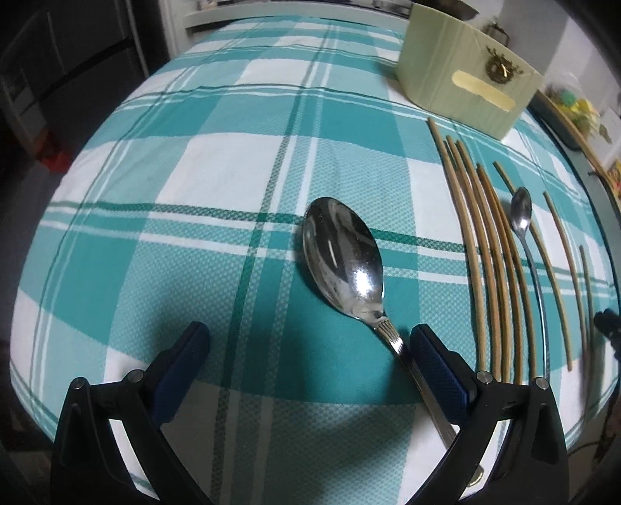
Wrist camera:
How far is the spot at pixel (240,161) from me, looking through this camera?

about 156mm

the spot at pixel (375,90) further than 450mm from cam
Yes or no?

no

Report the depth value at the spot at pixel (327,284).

about 109mm

